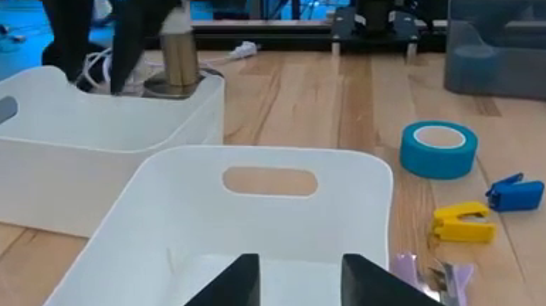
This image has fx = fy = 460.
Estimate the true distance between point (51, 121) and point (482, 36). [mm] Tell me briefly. Approximately 481 mm.
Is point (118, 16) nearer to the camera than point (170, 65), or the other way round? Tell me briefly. The nearer one is point (118, 16).
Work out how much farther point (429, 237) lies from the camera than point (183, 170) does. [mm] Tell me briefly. By about 46 mm.
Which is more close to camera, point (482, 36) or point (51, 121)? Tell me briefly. I'd say point (51, 121).
